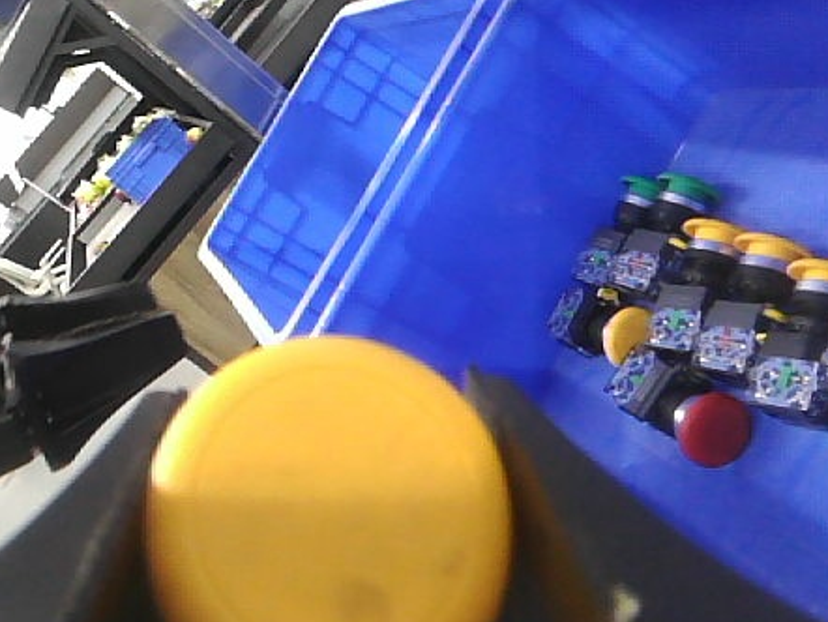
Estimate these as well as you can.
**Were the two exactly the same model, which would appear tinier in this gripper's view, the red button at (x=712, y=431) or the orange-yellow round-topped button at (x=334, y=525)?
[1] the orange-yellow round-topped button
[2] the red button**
2

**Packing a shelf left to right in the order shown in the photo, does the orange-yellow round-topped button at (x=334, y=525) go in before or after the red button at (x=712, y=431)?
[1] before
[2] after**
1

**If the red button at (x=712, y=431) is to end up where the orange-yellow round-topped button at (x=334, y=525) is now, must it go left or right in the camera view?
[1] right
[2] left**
2

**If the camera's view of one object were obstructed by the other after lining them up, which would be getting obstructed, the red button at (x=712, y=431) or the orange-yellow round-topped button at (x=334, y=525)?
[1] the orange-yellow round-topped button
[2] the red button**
2

